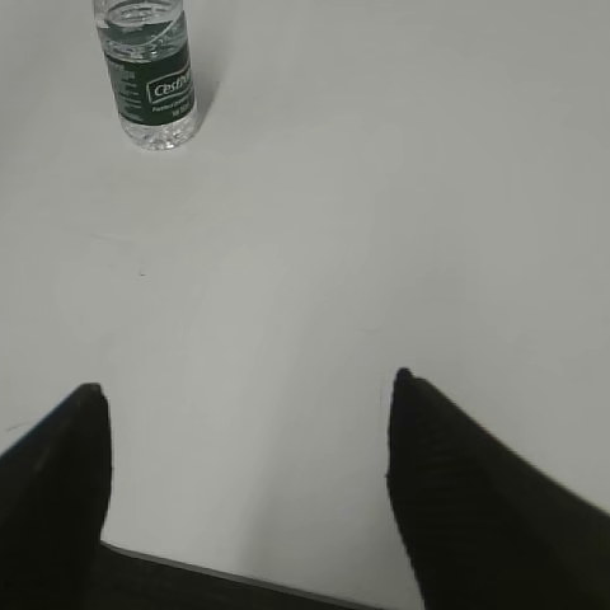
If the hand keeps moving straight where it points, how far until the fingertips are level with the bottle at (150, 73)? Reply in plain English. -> The along-axis distance from the fingertips to the bottle at (150, 73) works out to 0.351 m.
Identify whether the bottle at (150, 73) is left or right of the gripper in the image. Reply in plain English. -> To grasp the bottle at (150, 73), the jaws have to slide left.
